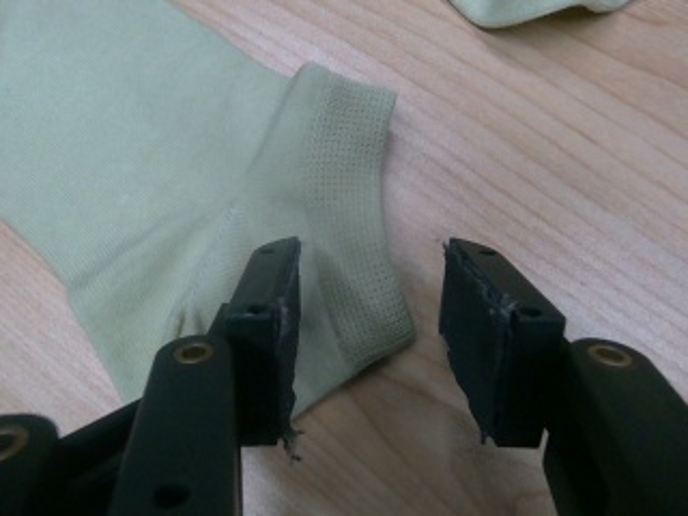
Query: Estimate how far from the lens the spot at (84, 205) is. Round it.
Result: 12 cm
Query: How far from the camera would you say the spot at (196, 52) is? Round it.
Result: 13 cm
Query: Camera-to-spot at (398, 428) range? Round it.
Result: 11 cm
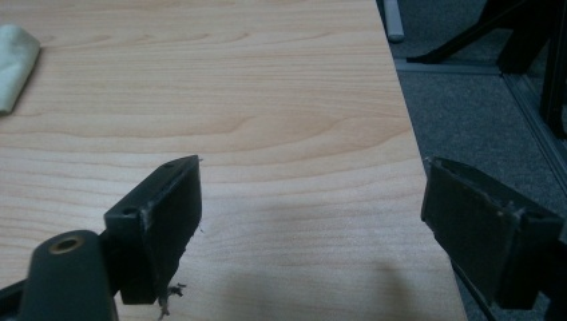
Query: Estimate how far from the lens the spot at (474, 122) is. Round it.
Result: 98 cm
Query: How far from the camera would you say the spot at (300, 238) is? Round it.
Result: 12 cm
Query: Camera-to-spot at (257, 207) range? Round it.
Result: 14 cm
